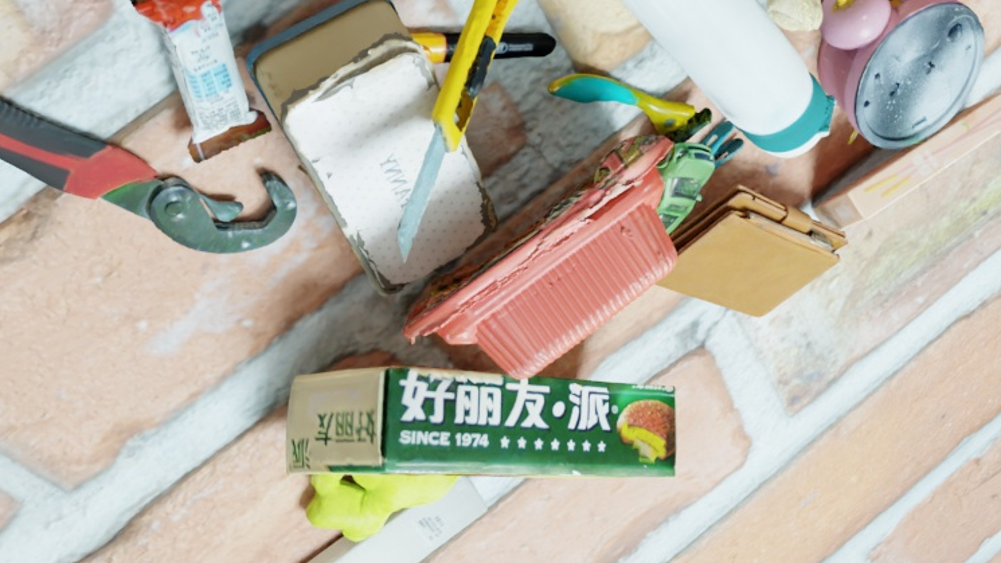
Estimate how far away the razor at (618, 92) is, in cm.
79.6
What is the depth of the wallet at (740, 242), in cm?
90.6
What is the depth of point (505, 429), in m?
0.770
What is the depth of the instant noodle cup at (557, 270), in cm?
74.2
